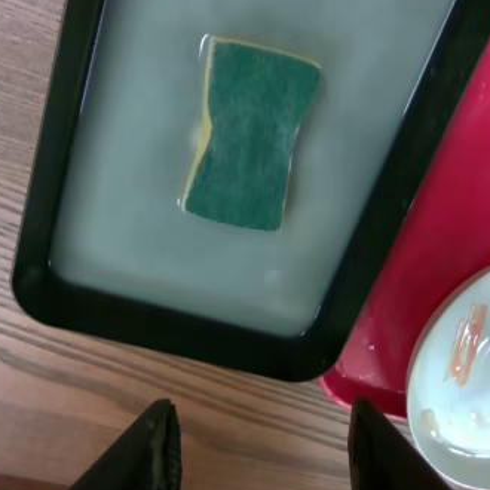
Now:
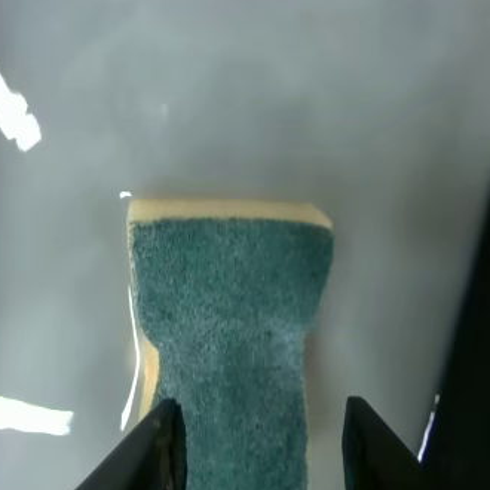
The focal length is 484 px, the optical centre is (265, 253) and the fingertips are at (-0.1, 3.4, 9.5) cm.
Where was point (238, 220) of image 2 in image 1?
[271, 52]
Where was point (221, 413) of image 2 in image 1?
[243, 161]
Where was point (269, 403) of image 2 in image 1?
[268, 166]
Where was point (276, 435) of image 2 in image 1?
[269, 186]
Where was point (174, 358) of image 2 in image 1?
[221, 128]
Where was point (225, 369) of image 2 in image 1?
[249, 135]
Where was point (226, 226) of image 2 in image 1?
[264, 53]
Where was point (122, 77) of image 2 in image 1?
out of view
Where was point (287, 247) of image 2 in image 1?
[294, 73]
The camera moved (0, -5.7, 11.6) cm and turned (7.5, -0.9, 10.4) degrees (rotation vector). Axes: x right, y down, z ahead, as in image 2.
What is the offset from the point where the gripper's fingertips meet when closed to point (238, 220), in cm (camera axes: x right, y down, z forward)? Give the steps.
In image 1: (271, 52)
Lens distortion: small
Corrected for the turn = (271, 52) rotated by (-7.5, 0.9, -10.4) degrees = (249, 124)
Shift in y = 124 - 220 = -96 px
Pixels from centre = 124 - 253 = -129 px
Depth = (focal length * move down - pixels from centre * move ahead) / shift = (484 * (-5.7) - (-129) * 11.6) / (-96) = (-2758.8 - (-1496.4)) / (-96) = -1262.4 / (-96) = 13.2 cm
Right of the camera = (x - centre x) * depth / focal length = (238 - 265) * 13.2 / 484 = -0.7 cm
Down from the camera = (y - centre y) * depth / focal length = (220 - 253) * 13.2 / 484 = -0.9 cm
From the fingertips = (right, down, depth) - fingertips = (-0.7, -0.9, 13.2) - (-0.1, 3.4, 9.5) = (-0.6, -4.3, 3.7) cm
Between the fingers? no
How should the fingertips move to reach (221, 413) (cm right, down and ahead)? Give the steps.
In image 1: (243, 161)
Lens distortion: small
Corrected for the turn = (243, 161) rotated by (-7.5, 0.9, -10.4) degrees = (241, 230)
Shift in y = 230 - 413 = -183 px
Pixels from centre = 230 - 253 = -23 px
Depth = (focal length * move down - pixels from centre * move ahead) / shift = (484 * (-5.7) - (-23) * 11.6) / (-183) = (-2758.8 - (-266.8)) / (-183) = -2492 / (-183) = 13.6 cm
Right of the camera = (x - centre x) * depth / focal length = (221 - 265) * 13.6 / 484 = -1.2 cm
Down from the camera = (y - centre y) * depth / focal length = (413 - 253) * 13.6 / 484 = 4.5 cm
From the fingertips = (right, down, depth) - fingertips = (-1.2, 4.5, 13.6) - (-0.1, 3.4, 9.5) = (-1.1, 1.1, 4.1) cm
Between the fingers? no
